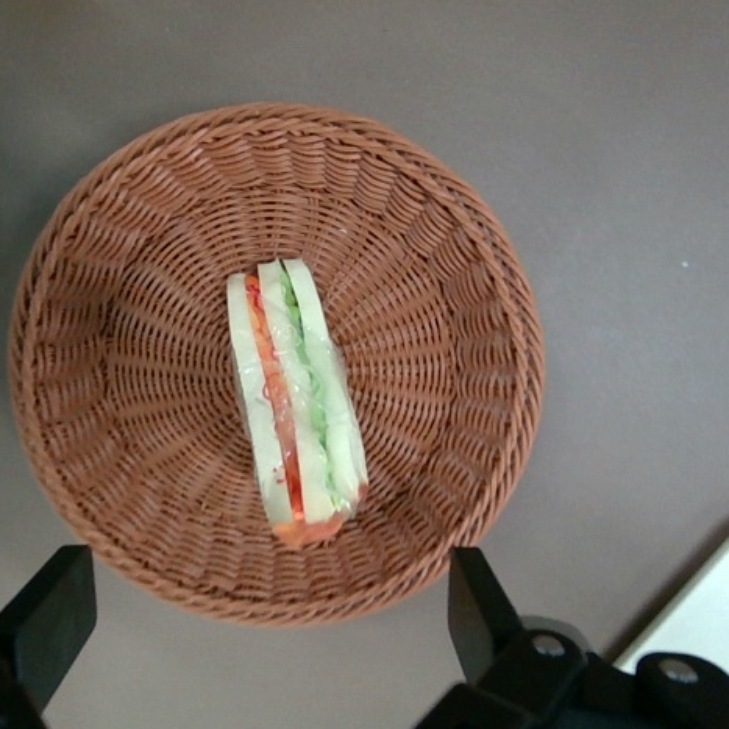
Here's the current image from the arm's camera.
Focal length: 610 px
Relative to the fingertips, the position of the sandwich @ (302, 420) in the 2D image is higher.
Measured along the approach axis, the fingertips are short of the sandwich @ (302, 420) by 5 inches.
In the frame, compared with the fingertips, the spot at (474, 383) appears higher.
